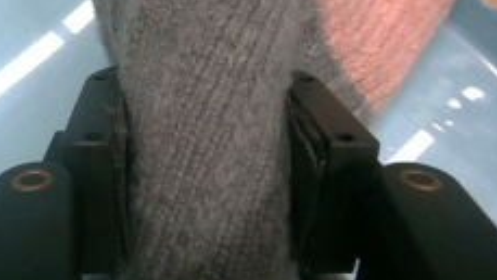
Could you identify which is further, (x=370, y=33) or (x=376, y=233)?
(x=370, y=33)

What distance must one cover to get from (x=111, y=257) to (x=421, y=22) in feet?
0.324

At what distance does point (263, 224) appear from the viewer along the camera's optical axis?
0.085m

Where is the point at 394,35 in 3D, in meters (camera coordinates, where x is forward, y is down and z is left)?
(0.126, -0.027, -0.036)

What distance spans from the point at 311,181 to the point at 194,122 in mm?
23

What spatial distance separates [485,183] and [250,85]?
0.105 metres

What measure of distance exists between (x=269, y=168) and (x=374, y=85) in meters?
0.052

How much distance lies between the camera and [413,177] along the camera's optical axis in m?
0.083

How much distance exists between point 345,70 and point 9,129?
9.7 cm

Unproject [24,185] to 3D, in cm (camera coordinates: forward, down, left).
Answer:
(6.9, 0.7, 3.5)

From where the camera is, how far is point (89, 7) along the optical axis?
14.1 cm

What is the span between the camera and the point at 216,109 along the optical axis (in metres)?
0.087

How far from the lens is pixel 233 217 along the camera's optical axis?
0.084 m

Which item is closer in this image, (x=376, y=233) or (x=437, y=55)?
(x=376, y=233)

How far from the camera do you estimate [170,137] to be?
0.085m

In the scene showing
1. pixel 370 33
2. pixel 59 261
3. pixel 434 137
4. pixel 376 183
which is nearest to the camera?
pixel 59 261

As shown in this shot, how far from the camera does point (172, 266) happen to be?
0.082 meters

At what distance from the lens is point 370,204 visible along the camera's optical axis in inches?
3.07

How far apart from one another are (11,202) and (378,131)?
4.64 inches

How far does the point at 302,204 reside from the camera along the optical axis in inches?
3.44

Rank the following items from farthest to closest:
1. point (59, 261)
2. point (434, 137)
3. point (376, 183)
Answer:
point (434, 137) > point (376, 183) > point (59, 261)

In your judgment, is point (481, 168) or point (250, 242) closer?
point (250, 242)

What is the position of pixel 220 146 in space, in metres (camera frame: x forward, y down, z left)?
(0.086, 0.001, 0.005)
